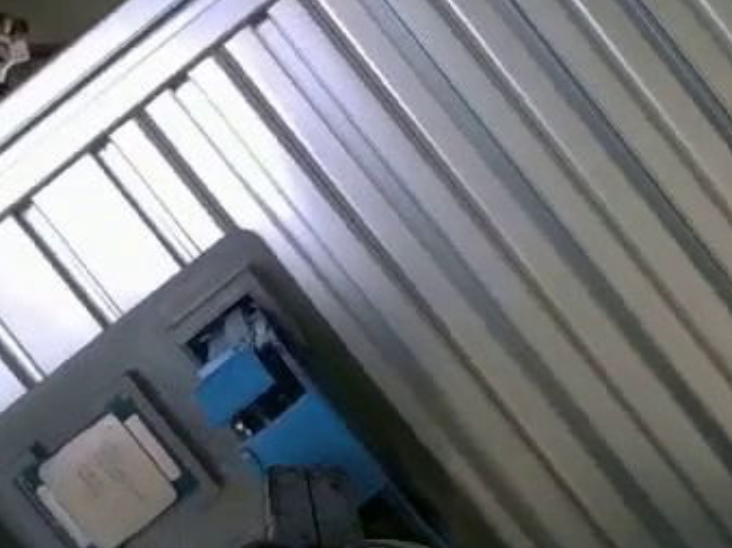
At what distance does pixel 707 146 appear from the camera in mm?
356

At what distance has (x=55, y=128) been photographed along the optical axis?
1.046 ft

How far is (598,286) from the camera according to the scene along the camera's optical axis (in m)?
0.354

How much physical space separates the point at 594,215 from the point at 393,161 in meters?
0.083

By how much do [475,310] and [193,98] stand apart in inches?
5.47

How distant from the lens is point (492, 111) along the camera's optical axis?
344mm

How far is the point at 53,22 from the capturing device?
1.089 m

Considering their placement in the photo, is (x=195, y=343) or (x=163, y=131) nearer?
(x=195, y=343)

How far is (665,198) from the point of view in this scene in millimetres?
355

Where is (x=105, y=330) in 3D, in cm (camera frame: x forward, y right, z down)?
(32.4, -10.2, 2.2)

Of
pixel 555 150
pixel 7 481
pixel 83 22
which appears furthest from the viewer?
pixel 83 22

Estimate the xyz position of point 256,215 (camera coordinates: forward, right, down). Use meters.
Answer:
(0.332, -0.043, -0.023)

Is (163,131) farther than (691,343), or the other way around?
(691,343)

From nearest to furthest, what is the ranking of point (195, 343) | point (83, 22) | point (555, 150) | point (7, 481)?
point (195, 343)
point (7, 481)
point (555, 150)
point (83, 22)

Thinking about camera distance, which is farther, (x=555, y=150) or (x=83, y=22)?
(x=83, y=22)

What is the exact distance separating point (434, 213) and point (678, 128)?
103 mm

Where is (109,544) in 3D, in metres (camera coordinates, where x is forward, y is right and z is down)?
(0.313, -0.096, 0.101)

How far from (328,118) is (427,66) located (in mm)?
45

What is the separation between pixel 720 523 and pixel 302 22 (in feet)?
0.853

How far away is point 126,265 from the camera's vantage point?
1.068 feet

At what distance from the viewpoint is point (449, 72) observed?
1.118ft

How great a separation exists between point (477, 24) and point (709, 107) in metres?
0.099

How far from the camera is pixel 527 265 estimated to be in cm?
34.9
